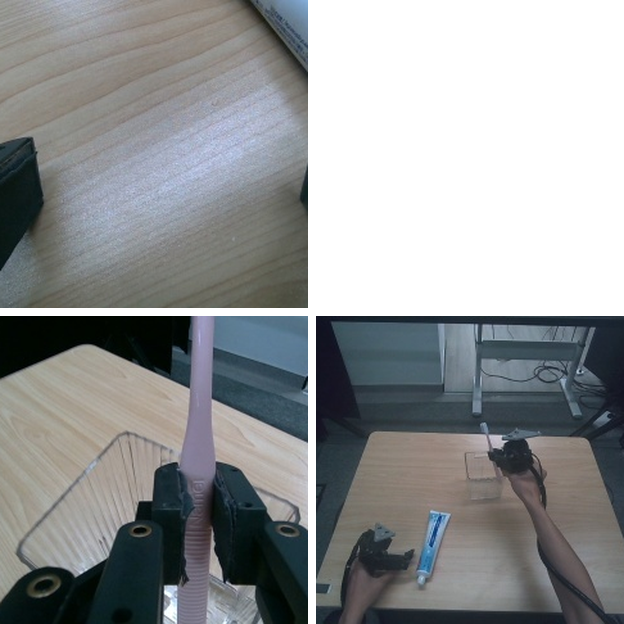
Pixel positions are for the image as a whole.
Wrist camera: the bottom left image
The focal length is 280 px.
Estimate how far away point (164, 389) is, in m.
0.41
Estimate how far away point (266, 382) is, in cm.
148.2
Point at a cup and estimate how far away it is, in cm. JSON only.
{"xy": [94, 502], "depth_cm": 17.0}
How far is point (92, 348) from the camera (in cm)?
50.0
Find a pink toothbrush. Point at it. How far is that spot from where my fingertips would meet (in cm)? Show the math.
Where the fingertips would meet: at (193, 485), depth ≈ 11.2 cm
Pink toothbrush: at (198, 444), depth ≈ 8.8 cm
Ahead = object depth - fingertip depth = 8.8 - 11.2 = -2.4 cm
Right of the fingertips ≈ 0.0 cm
Down from the fingertips ≈ -1.4 cm
Straight-line distance = sqrt(ahead^2 + right^2 + down^2) = sqrt((-2.4)^2 + 0.0^2 + (-1.4)^2) = 2.8 cm
